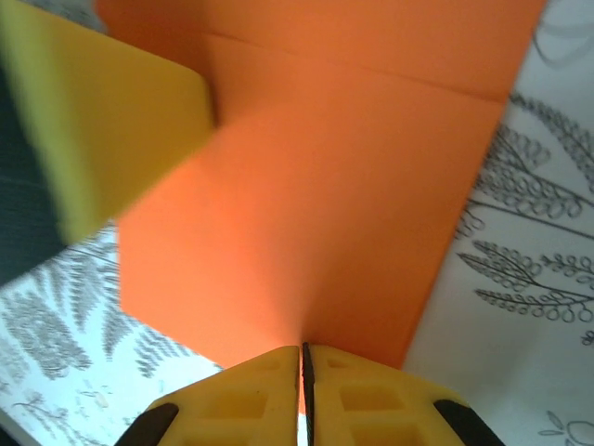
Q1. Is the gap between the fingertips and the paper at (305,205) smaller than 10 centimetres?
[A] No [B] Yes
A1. B

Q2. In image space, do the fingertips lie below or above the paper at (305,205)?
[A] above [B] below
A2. B

